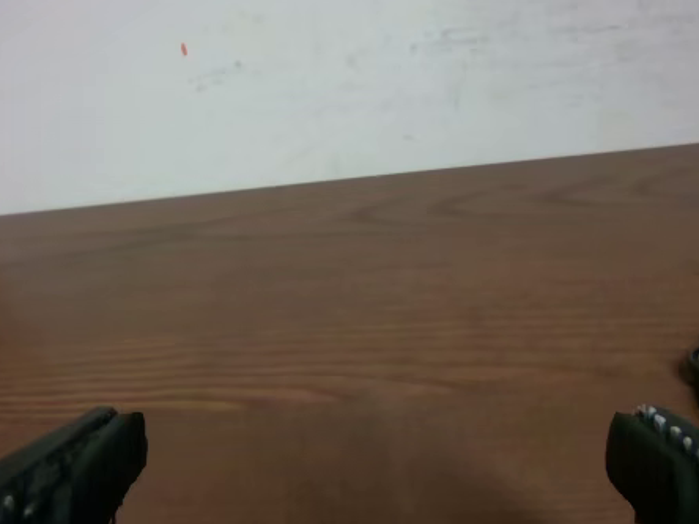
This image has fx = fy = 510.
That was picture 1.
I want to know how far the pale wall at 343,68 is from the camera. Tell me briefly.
55.3 centimeters.

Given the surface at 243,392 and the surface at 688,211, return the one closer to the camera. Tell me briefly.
That's the surface at 243,392.

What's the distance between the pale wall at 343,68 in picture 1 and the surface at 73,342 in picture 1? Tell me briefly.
About 37.2 centimeters.

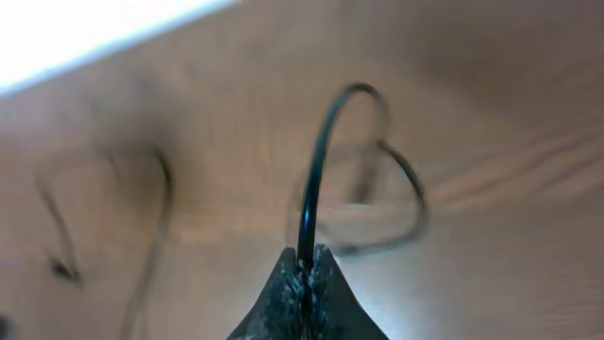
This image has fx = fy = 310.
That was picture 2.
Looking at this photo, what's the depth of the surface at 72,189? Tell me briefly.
About 51.5 centimeters from the camera.

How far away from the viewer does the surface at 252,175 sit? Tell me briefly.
About 40.4 centimeters.

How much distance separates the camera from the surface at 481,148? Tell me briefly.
31.9 centimeters, roughly.

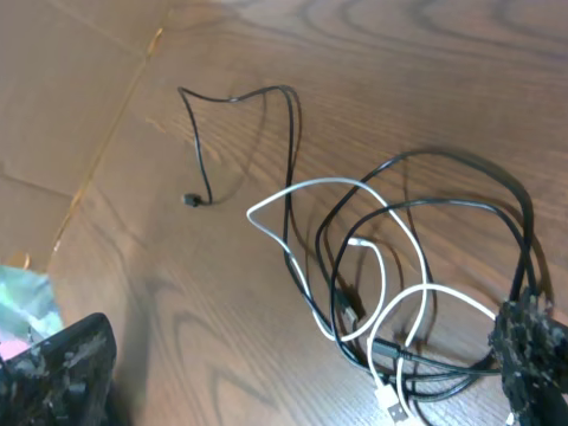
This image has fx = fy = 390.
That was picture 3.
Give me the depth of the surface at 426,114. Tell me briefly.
About 35.6 centimeters.

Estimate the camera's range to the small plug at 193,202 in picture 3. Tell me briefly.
It's about 57.3 centimeters away.

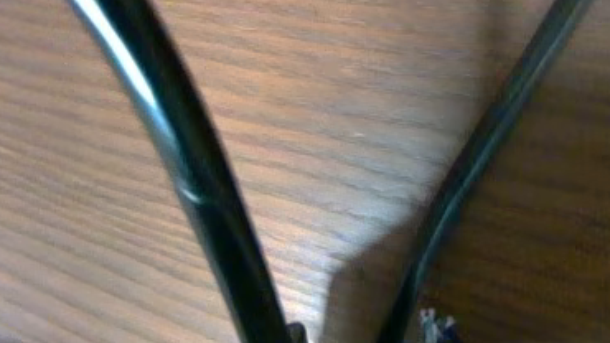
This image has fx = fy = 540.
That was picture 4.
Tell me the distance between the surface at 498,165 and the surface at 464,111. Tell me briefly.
Close to 1.1 centimeters.

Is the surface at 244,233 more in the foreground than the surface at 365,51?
Yes

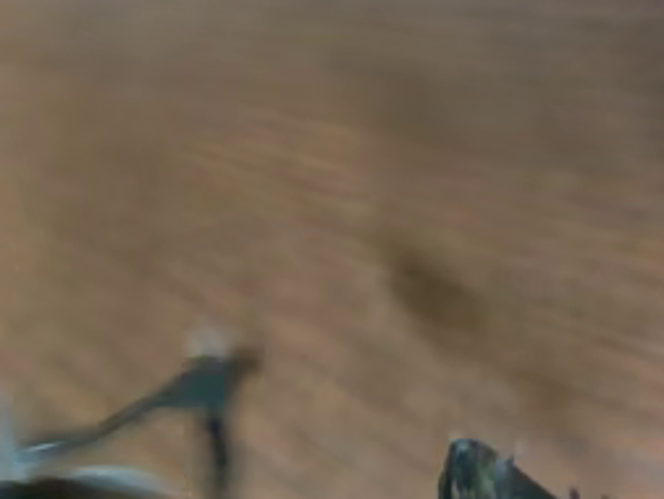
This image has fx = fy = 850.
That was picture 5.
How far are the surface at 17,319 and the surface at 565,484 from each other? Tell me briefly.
Best guess: 21.8 centimeters.

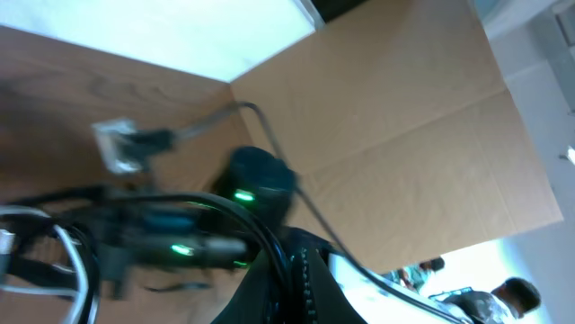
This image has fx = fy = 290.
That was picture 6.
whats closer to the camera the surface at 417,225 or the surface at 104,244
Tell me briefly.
The surface at 104,244.

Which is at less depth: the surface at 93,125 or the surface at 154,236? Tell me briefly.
Should be the surface at 154,236.

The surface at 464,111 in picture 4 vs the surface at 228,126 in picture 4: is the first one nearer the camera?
Yes

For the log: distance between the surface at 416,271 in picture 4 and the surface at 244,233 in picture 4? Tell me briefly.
Roughly 4.5 centimeters in a straight line.

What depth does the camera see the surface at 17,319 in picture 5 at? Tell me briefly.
About 33.6 centimeters from the camera.

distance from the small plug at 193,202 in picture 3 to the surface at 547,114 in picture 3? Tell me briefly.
About 44.5 centimeters.

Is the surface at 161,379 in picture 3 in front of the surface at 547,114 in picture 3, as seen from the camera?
No

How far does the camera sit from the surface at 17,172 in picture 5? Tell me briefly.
Close to 36.2 centimeters.

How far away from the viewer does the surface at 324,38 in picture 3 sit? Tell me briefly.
Looks like 49.1 centimeters.

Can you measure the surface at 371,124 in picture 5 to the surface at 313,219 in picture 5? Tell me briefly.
Looks like 3.6 centimeters.

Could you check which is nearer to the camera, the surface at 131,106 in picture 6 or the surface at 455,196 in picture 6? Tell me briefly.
The surface at 131,106 in picture 6, I think.

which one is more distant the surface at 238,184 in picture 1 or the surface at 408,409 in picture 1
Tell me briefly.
The surface at 238,184 in picture 1, I'd say.

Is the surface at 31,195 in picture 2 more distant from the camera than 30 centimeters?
Yes

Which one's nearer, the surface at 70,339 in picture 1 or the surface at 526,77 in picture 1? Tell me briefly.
That's the surface at 70,339 in picture 1.

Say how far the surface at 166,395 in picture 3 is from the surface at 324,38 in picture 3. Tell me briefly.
Just about 50.3 centimeters.

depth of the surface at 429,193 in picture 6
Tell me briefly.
It's about 87.7 centimeters away.

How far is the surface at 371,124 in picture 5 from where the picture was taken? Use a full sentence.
The camera is 28.3 centimeters from the surface at 371,124 in picture 5.

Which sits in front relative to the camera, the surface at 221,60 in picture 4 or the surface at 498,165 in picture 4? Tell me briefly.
The closer one is the surface at 498,165 in picture 4.

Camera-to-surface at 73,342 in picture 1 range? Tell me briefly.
41.9 centimeters, roughly.

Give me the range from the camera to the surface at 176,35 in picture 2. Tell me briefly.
It's about 48.5 centimeters away.

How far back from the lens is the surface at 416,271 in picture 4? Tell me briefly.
It's about 9.5 centimeters away.

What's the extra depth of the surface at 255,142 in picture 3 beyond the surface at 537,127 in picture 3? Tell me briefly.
My estimate is 23.8 centimeters.

